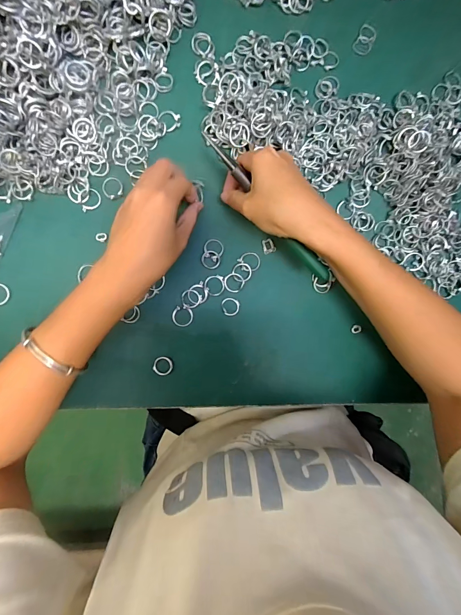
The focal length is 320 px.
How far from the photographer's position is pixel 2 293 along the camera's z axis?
334 millimetres

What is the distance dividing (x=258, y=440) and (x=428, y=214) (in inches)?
12.02

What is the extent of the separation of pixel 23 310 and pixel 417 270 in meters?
0.442

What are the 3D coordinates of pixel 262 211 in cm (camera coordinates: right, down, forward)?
(2.7, -8.2, 27.5)

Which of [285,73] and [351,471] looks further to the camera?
[285,73]

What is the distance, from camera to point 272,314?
1.194 ft

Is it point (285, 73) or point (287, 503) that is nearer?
point (287, 503)

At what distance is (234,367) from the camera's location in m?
0.359

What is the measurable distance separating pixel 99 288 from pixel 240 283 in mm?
147

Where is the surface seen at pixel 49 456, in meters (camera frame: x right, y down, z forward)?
(-0.587, 0.483, 1.047)

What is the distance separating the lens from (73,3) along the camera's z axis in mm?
296

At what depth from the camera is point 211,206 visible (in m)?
0.352

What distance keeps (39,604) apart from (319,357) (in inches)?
12.13

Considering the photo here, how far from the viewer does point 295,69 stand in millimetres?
359

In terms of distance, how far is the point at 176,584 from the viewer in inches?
7.21

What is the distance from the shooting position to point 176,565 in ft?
0.627

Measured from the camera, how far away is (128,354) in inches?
13.50

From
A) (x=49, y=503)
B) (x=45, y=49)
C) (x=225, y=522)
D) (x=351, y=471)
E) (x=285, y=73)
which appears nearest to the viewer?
(x=225, y=522)

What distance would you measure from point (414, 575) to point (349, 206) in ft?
1.076

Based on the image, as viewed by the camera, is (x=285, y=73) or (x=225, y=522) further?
(x=285, y=73)

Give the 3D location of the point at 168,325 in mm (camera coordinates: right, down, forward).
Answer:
(-67, 19, 349)

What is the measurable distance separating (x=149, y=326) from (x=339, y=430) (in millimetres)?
261

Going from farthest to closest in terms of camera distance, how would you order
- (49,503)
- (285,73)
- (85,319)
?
1. (49,503)
2. (285,73)
3. (85,319)
